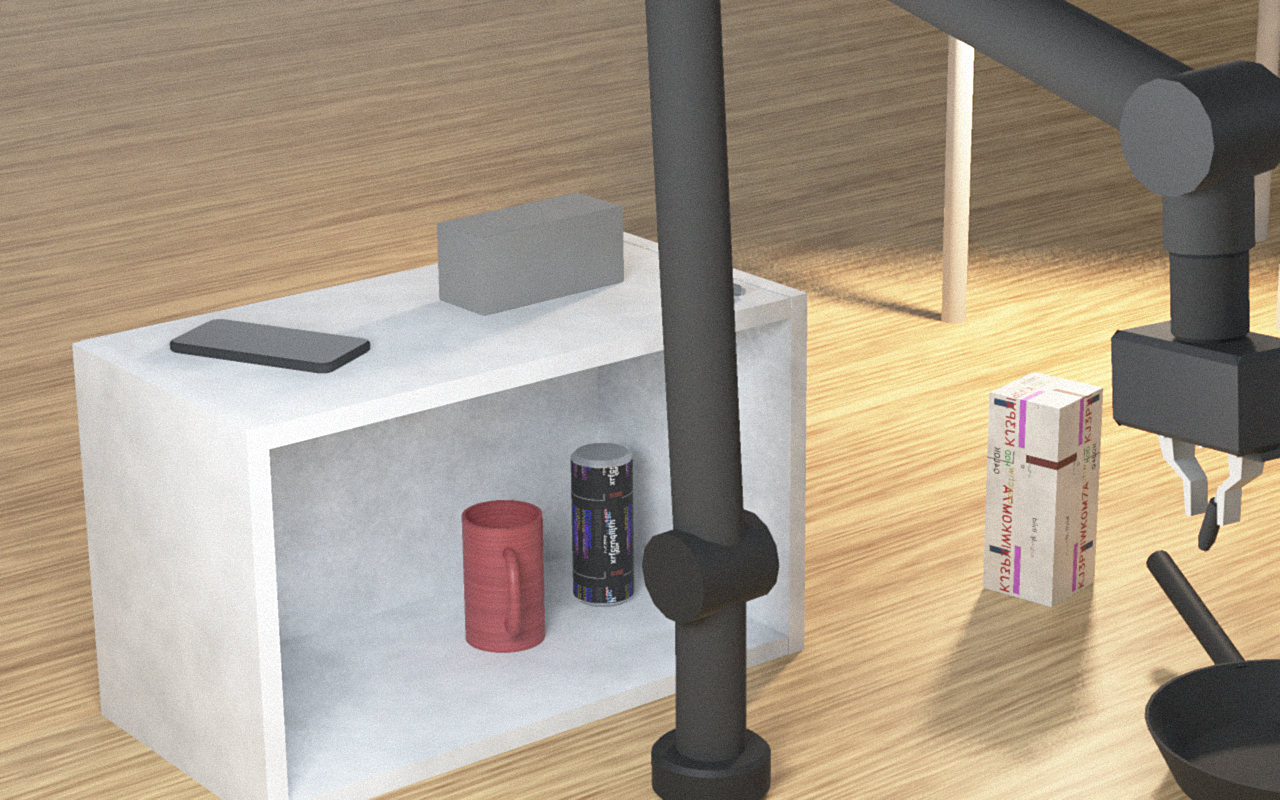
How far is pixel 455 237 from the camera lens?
2209mm

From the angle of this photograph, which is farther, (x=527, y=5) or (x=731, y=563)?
(x=527, y=5)

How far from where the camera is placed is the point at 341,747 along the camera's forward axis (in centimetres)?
214.6

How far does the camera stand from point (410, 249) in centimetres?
353.9

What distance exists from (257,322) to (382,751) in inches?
13.78

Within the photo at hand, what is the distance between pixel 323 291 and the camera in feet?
7.454

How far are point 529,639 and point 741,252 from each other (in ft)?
4.181

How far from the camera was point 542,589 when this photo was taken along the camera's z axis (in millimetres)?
2320

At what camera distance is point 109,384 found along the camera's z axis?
2.108 m

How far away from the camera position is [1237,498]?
165.8cm

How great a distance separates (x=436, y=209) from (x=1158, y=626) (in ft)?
5.172

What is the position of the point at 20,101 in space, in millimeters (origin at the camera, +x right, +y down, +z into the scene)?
(-968, -467, 4366)

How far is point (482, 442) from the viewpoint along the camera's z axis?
241.8cm

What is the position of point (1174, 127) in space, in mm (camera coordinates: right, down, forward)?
(305, -155, 1592)

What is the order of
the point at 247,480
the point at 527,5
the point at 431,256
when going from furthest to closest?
the point at 527,5
the point at 431,256
the point at 247,480

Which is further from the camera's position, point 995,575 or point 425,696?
point 995,575

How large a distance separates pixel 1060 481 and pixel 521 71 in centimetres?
229.2
